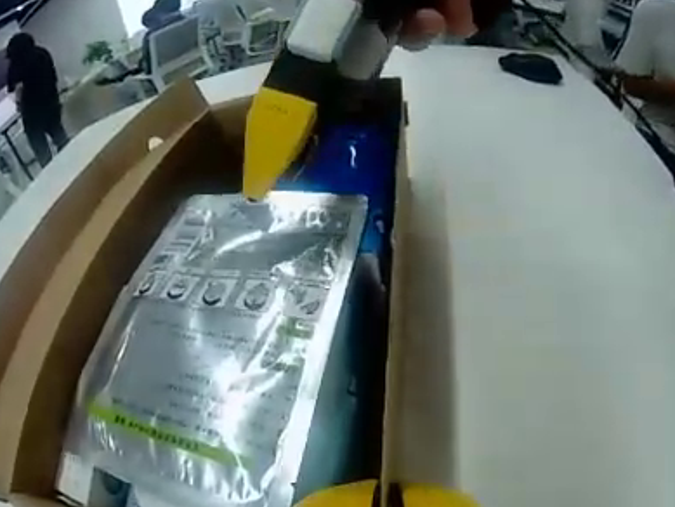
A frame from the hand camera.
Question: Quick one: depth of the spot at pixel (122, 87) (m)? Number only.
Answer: 2.653

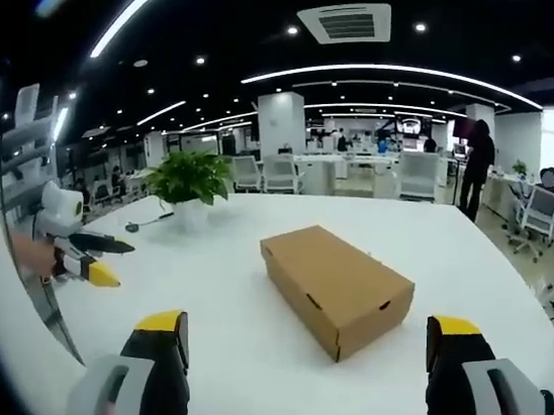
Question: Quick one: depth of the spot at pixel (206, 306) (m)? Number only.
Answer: 0.338

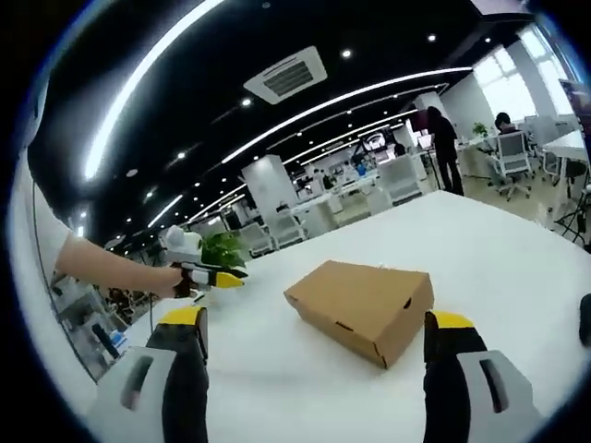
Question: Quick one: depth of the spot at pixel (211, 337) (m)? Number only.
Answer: 0.516

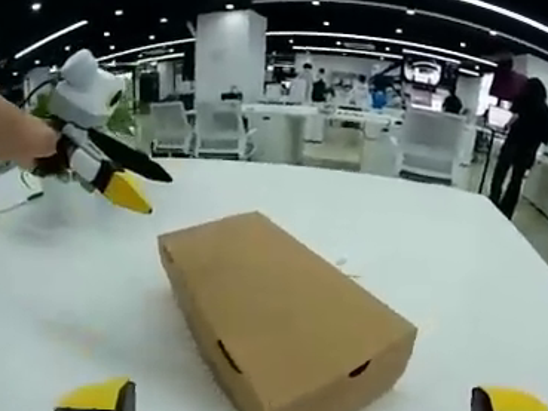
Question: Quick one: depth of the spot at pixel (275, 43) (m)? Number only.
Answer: 5.646

